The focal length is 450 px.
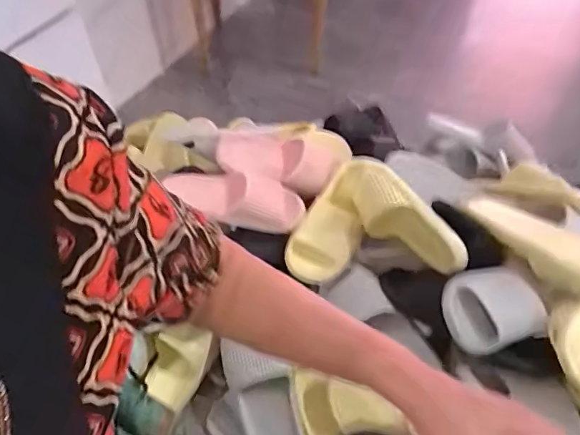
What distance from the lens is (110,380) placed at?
0.265 metres

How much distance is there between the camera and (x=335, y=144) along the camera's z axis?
952mm

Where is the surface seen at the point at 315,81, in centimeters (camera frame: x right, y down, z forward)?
(9.6, -51.5, 172.9)

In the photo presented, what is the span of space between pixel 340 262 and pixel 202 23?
4.520 ft

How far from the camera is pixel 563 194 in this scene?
820mm

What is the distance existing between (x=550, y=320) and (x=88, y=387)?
0.637 m

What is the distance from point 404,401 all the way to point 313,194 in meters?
0.577

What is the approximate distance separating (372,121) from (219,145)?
0.422m

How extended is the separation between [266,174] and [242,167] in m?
0.050

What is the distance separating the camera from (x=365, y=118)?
3.760 feet

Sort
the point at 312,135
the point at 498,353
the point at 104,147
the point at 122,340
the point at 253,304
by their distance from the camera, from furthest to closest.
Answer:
the point at 312,135 → the point at 498,353 → the point at 253,304 → the point at 122,340 → the point at 104,147

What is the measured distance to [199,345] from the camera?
2.704ft

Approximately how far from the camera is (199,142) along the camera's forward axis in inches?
34.35

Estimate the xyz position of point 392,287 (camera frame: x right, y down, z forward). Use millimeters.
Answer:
(185, 128, 844)

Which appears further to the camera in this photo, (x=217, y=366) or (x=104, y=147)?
(x=217, y=366)

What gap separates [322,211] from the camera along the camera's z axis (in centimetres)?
82.8

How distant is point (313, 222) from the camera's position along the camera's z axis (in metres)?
0.832

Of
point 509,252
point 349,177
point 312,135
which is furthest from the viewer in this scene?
point 312,135

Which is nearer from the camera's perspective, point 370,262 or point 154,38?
point 370,262

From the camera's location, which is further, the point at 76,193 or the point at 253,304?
the point at 253,304

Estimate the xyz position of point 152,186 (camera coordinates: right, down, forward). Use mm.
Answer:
(-92, -21, 298)

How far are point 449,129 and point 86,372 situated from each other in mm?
1085

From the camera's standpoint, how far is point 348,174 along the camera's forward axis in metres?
0.859
